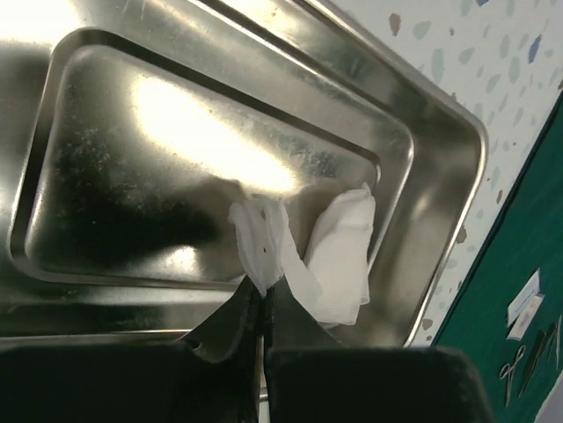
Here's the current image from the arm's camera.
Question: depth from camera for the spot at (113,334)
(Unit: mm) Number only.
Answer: 150

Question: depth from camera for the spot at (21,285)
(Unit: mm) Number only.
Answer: 126

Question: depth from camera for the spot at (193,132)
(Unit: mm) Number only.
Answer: 144

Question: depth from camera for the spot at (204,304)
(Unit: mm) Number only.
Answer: 170

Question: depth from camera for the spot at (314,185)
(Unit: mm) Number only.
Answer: 189

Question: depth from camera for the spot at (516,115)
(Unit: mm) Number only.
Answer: 286

